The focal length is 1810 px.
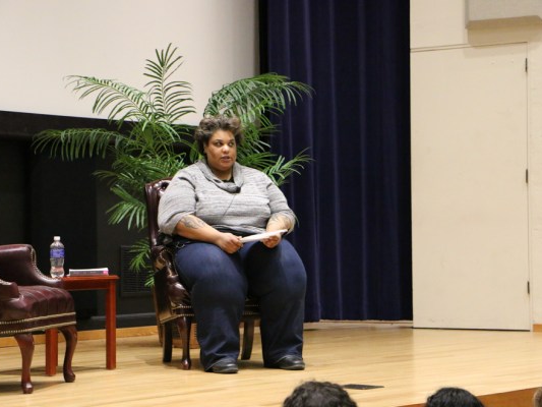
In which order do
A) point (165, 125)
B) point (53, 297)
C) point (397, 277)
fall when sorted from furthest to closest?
point (397, 277), point (165, 125), point (53, 297)

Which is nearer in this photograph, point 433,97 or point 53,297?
point 53,297

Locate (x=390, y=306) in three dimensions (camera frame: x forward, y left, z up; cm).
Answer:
(1155, -77, -66)

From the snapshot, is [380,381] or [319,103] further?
[319,103]

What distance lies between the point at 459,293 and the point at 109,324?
12.6 feet

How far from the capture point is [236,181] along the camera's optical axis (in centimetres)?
755

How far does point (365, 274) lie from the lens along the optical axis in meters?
11.6

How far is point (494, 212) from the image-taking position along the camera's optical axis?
10684 mm

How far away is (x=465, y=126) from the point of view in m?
10.8

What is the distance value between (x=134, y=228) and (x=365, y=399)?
18.4ft

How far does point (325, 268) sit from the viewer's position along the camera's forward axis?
11778mm

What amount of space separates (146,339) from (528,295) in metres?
2.23

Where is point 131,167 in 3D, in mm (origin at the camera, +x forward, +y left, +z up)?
(9566, 736, 191)

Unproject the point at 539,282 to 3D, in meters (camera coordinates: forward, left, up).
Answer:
(10.53, -1.56, -0.46)

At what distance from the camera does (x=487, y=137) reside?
35.1 feet

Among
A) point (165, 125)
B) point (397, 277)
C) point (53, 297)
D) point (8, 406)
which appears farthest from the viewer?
point (397, 277)

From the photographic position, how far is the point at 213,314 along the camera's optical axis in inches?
275

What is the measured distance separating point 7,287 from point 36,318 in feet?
0.67

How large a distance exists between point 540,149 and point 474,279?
88 cm

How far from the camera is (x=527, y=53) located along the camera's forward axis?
10.5 m

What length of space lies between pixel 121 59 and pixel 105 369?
364cm

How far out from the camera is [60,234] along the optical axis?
10.3 m

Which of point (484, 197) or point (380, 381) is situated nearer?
point (380, 381)
